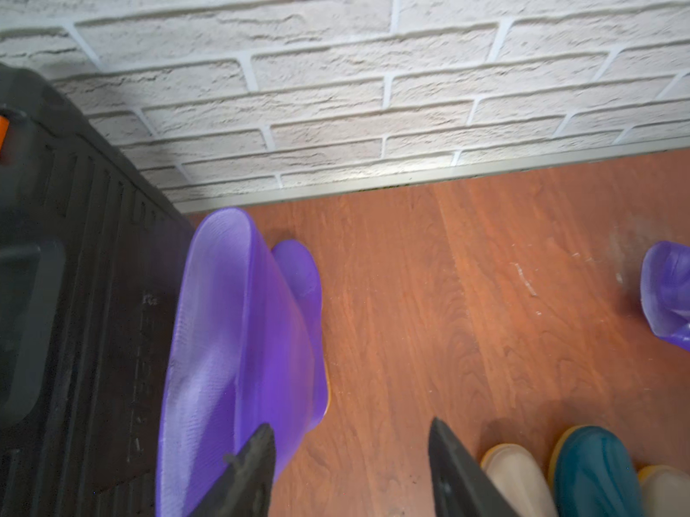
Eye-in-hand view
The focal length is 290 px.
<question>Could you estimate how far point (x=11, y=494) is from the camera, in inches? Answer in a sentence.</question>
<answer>Point (x=11, y=494) has a depth from the camera of 6.7 inches.</answer>
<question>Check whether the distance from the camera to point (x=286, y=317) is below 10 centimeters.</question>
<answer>no</answer>
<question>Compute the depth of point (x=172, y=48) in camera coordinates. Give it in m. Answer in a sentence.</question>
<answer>The camera sees point (x=172, y=48) at a depth of 0.325 meters.</answer>
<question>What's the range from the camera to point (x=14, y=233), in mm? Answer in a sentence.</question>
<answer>The distance between the lens and point (x=14, y=233) is 209 millimeters.</answer>
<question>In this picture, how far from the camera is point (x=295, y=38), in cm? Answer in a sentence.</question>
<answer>Point (x=295, y=38) appears at a camera distance of 33.1 centimeters.</answer>
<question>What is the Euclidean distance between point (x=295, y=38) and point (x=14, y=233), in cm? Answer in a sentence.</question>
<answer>Point (x=295, y=38) and point (x=14, y=233) are 30.0 centimeters apart.</answer>
